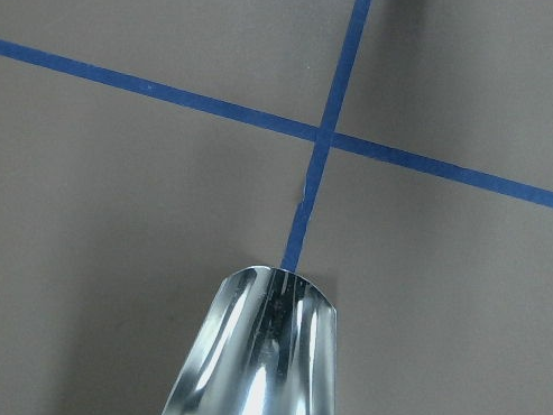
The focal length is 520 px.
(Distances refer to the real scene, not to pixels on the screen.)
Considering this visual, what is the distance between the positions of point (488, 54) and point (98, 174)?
26.5 cm

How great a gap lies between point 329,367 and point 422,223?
10.6cm

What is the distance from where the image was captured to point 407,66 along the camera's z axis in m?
0.337

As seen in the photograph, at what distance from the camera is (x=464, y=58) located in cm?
33.9

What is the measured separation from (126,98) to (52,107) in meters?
0.048

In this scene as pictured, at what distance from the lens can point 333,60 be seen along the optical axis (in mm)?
336

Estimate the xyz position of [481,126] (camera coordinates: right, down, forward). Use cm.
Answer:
(13.2, -5.3, 33.8)

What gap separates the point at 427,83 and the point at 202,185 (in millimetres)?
160

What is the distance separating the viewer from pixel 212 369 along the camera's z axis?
30.3cm

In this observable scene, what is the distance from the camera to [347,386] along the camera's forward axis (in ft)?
1.088

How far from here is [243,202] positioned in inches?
13.03

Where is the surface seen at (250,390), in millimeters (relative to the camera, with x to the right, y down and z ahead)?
(-15, 104, 301)

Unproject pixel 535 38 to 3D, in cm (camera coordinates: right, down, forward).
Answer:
(16.9, -11.1, 34.1)

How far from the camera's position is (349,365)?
0.332m

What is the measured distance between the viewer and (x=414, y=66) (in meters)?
0.337

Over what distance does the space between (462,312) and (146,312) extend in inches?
7.82

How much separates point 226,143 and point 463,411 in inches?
8.81

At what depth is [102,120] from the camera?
32.9cm
